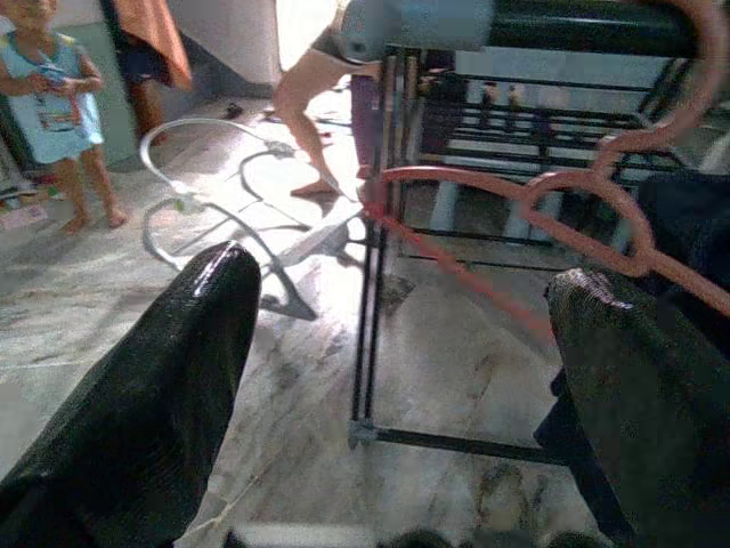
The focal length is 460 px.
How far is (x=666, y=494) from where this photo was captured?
67mm

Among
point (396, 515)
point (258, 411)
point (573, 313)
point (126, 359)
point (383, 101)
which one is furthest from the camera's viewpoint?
point (258, 411)

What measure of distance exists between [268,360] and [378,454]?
33.5 cm

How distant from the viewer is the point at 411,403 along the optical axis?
98.6 centimetres

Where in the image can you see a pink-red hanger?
[456,266]

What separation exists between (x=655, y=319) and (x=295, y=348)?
3.470 ft

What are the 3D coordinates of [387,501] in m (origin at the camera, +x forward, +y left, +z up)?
(0.825, -0.037, -0.410)

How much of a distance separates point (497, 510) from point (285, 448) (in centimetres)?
40.3

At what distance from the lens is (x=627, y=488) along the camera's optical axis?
7.5cm

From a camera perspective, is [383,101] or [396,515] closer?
[383,101]

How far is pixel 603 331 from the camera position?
0.081 metres

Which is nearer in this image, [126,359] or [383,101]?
[126,359]

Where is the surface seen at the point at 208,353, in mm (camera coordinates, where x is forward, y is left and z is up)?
(72, 24, -13)

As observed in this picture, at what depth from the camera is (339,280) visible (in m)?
1.296

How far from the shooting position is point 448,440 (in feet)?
2.849

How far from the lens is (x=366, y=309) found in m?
0.810

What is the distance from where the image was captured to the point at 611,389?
7.8cm
